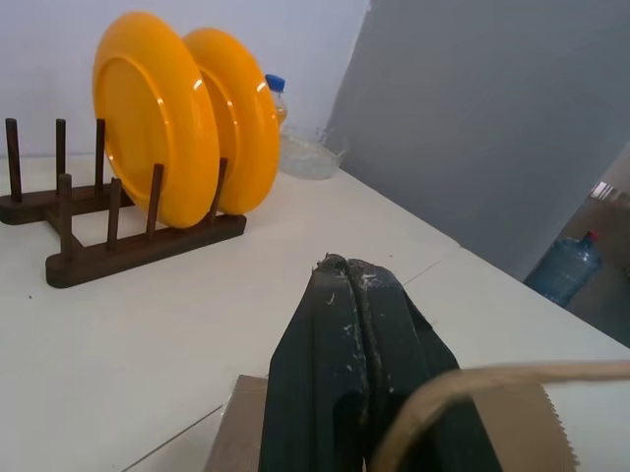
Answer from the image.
range delta point (232, 147) minus point (431, 332) (centimetres): 31.6
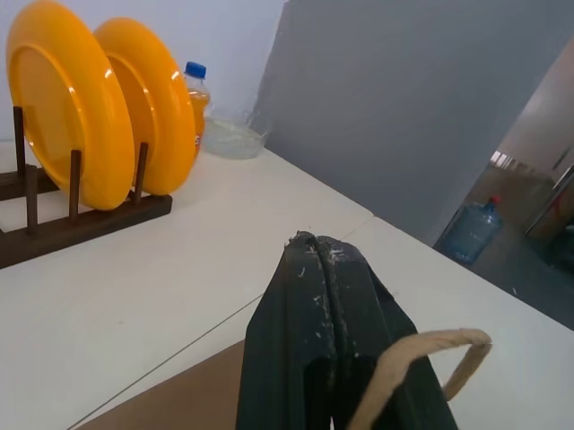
range delta point (110, 195) minus point (117, 381) (centimetres): 8.8
